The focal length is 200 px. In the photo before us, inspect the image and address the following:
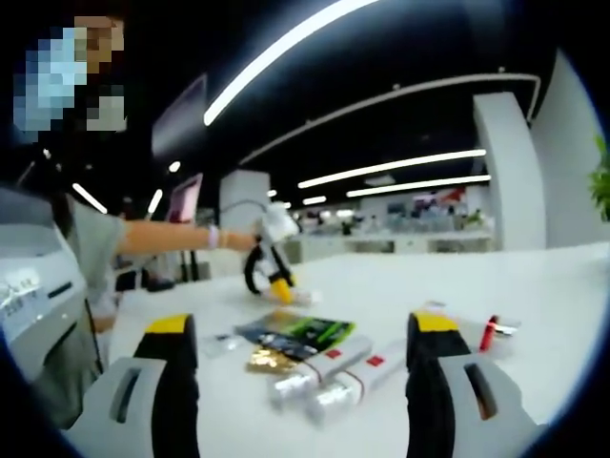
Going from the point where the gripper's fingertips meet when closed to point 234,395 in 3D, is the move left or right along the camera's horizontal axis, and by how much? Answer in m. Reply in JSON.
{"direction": "left", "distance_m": 0.078}

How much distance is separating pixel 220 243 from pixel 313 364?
356 millimetres

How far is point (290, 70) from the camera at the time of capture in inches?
80.64

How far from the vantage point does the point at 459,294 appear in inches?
12.73

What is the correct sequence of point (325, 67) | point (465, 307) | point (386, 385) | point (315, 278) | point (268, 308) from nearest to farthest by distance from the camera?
1. point (386, 385)
2. point (465, 307)
3. point (268, 308)
4. point (315, 278)
5. point (325, 67)

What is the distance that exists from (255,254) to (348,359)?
0.320m

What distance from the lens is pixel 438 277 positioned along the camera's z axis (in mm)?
478

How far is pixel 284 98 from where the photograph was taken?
2.664 metres

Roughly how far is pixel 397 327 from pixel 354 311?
4.12 inches

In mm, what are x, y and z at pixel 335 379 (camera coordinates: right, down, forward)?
(28, 130, 139)

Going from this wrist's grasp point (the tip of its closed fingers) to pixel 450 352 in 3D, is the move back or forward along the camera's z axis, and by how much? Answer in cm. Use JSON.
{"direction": "back", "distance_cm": 7.2}

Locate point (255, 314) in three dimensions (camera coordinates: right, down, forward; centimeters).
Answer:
(-9.1, 16.5, 36.4)

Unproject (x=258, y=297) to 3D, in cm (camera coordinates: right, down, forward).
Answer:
(-10.8, 16.6, 47.4)

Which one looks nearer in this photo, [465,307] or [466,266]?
[465,307]

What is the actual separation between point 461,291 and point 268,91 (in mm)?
3173

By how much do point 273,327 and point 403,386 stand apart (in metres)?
0.221

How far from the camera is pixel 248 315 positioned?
35.9 cm

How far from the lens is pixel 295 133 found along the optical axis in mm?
3368

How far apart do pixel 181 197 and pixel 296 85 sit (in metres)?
2.467

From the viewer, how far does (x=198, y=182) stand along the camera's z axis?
0.803 m

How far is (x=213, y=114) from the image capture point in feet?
7.627

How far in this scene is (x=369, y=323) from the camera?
0.955 feet

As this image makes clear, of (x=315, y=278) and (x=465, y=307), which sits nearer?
(x=465, y=307)

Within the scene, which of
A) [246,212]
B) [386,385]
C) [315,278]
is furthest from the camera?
[246,212]

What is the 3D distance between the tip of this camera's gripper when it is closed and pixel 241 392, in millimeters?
131

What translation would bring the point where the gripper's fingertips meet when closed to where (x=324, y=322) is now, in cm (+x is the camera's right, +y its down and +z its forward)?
(2.5, 9.7, 18.2)

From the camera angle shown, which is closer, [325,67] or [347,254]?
[347,254]
